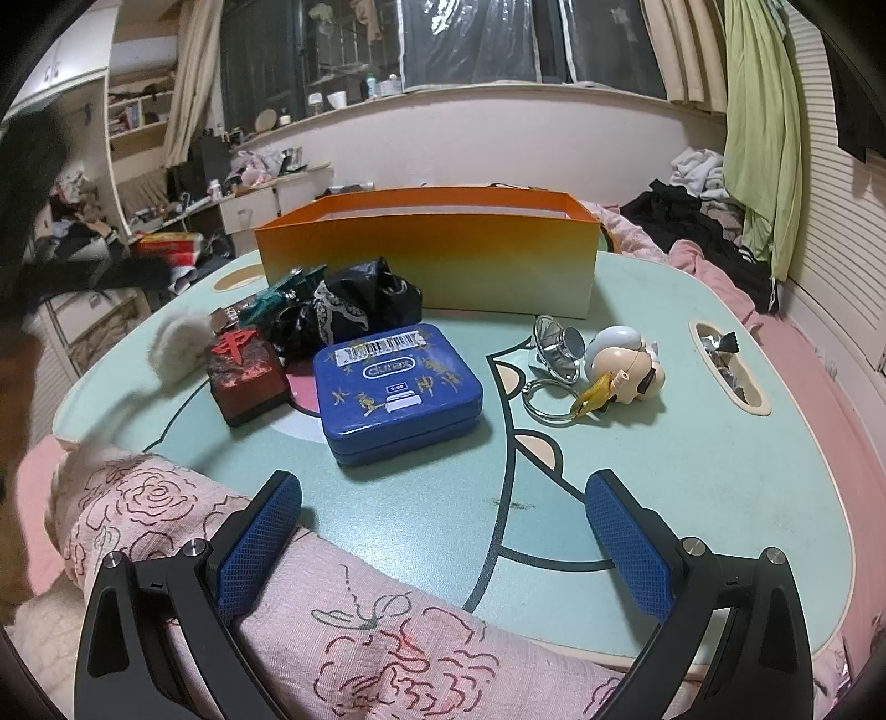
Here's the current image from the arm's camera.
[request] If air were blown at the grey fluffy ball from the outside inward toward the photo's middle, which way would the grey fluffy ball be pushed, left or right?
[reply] Right.
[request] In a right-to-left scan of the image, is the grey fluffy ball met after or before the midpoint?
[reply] After.
